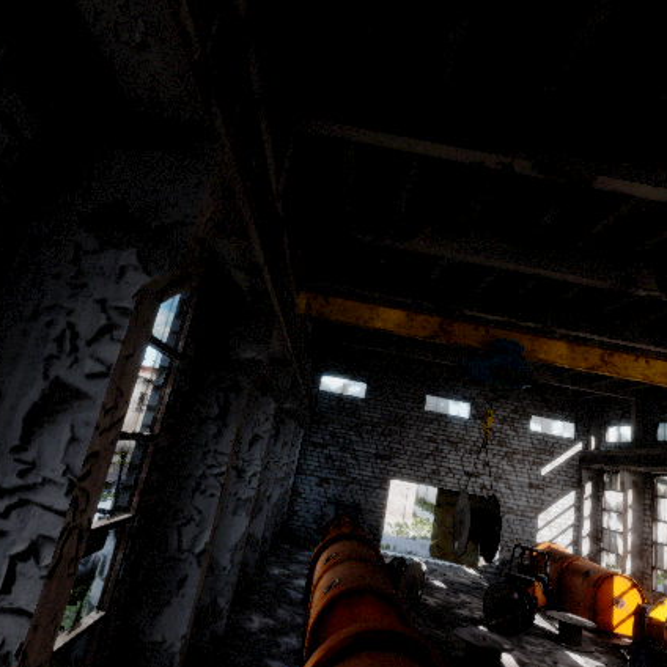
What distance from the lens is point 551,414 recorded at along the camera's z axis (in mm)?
30139

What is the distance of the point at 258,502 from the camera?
15.8m

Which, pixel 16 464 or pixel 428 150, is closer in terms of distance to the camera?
pixel 16 464

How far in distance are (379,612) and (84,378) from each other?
9581mm

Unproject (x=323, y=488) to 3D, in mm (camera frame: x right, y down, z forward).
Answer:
(-472, 8636, 29050)

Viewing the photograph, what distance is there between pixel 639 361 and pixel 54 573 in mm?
14852

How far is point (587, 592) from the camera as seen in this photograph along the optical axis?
67.1ft

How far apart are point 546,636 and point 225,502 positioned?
13.5 m

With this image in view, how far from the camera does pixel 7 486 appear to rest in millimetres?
2897

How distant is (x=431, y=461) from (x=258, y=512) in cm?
1600

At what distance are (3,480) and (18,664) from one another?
35.6 inches

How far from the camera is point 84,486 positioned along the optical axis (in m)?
3.01

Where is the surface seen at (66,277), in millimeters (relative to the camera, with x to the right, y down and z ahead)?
(-1632, -353, 3165)

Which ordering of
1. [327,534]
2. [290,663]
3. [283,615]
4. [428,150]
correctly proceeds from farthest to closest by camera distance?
[327,534] > [283,615] > [290,663] > [428,150]

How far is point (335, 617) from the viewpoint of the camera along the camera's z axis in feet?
34.6

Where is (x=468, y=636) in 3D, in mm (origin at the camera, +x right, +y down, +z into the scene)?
(3621, 7992, 13779)

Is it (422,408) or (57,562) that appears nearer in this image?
(57,562)

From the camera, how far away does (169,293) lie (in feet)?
11.4

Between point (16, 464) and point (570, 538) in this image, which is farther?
point (570, 538)

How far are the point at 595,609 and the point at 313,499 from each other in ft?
47.5

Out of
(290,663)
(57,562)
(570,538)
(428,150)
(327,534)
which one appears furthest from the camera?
(570,538)

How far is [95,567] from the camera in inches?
550

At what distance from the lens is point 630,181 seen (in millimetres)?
8529
